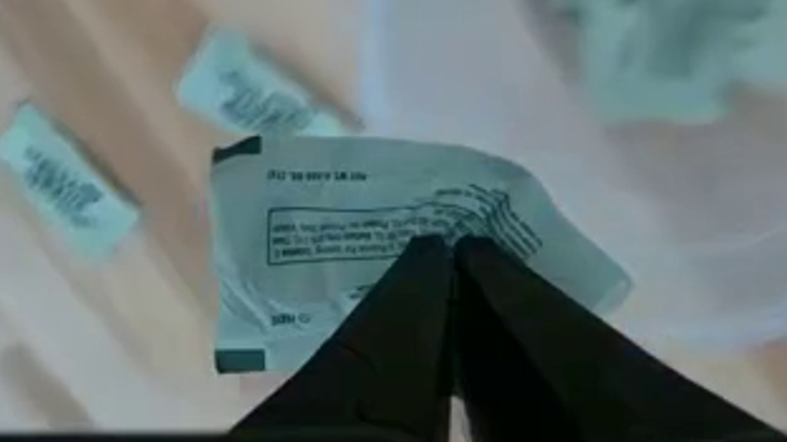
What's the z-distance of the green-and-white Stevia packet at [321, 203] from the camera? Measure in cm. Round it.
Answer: Around 11 centimeters.
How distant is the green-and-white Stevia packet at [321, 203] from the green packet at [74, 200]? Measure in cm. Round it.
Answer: Around 23 centimeters.
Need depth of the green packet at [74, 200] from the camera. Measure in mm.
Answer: Around 310 millimeters.
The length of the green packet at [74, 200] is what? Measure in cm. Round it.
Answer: Around 6 centimeters.
